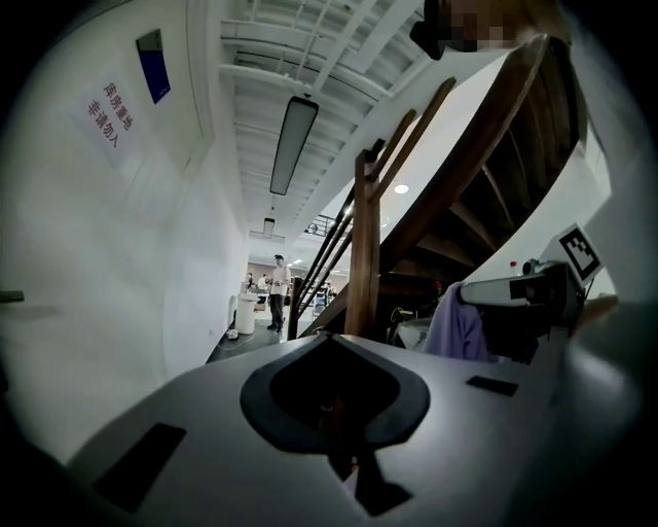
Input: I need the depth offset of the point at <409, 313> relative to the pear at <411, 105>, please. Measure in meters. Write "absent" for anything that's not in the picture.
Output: absent
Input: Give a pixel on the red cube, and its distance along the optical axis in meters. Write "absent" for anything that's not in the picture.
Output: absent
